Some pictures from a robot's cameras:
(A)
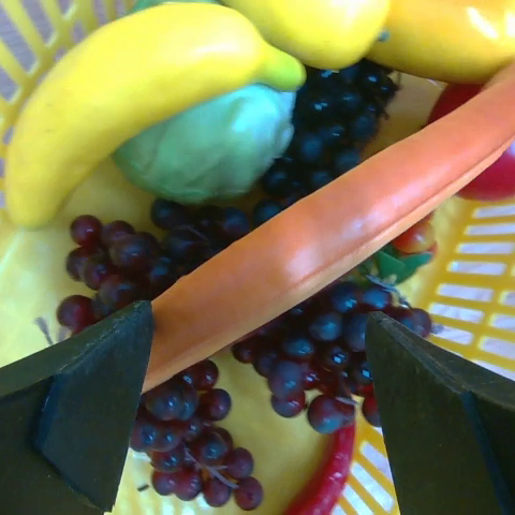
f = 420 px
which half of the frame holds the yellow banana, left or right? Left.
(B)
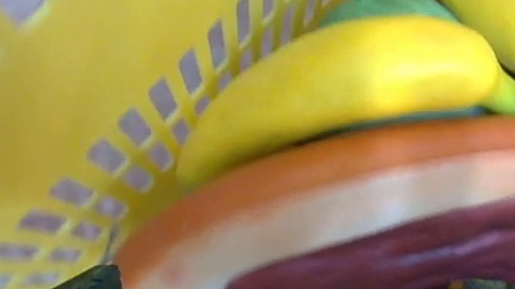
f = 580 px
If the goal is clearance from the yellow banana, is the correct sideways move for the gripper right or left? Left.
